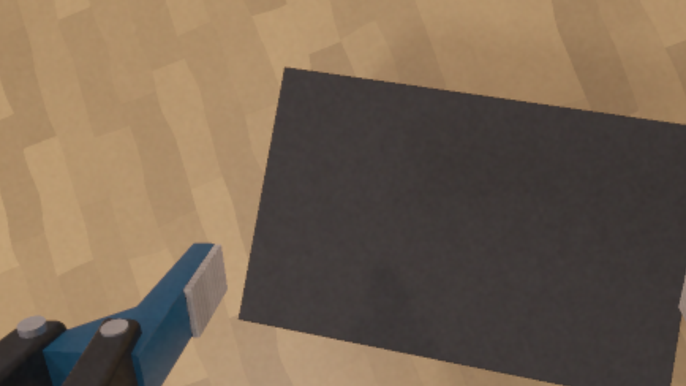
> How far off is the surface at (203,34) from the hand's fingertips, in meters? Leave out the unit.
0.232
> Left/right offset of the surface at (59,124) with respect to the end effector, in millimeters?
202 to the left
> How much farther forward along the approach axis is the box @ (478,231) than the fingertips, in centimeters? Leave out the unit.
6.6
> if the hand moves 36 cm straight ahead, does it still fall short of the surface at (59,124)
nope
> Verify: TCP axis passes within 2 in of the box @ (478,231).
yep
